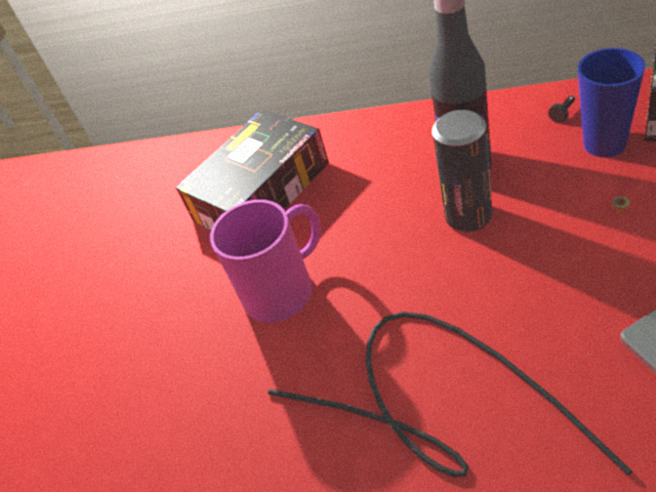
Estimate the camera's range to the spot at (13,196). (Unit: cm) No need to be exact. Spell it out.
One hundred three centimetres.
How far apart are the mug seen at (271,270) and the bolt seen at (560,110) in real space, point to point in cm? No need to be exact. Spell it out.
Forty-one centimetres.
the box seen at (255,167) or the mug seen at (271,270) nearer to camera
The mug.
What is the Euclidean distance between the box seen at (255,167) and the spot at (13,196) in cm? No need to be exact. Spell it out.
Forty centimetres.
